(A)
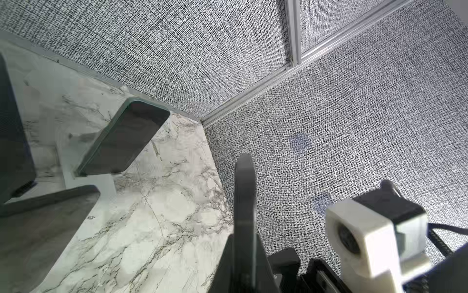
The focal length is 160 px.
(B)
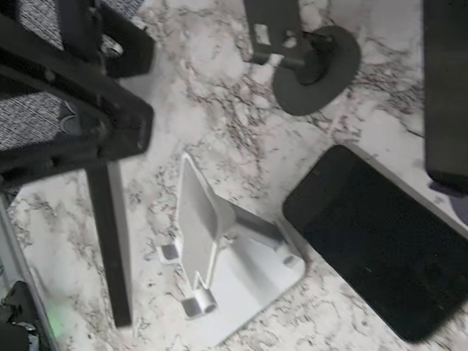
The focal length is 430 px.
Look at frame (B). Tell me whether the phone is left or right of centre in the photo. right
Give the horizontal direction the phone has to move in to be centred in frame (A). right
